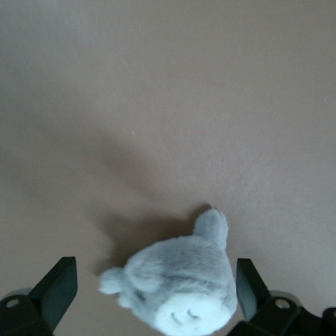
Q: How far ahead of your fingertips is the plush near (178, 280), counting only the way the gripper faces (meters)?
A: 0.025 m.
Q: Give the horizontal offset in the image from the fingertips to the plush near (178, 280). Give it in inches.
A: 0.5 in right.
